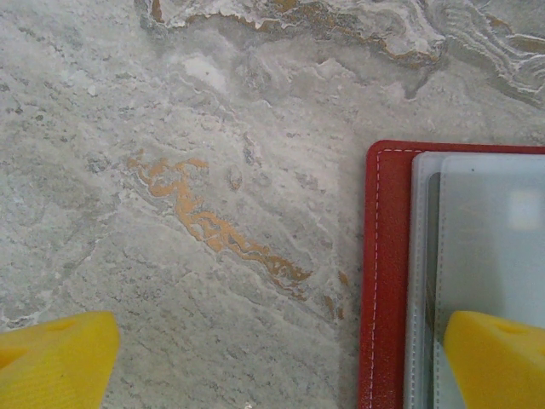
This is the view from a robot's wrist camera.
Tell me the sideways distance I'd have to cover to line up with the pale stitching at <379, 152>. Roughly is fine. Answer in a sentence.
That's 31 mm to the right.
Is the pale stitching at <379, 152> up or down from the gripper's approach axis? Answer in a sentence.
It's up in the gripper's frame.
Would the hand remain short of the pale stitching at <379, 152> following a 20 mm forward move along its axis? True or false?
true
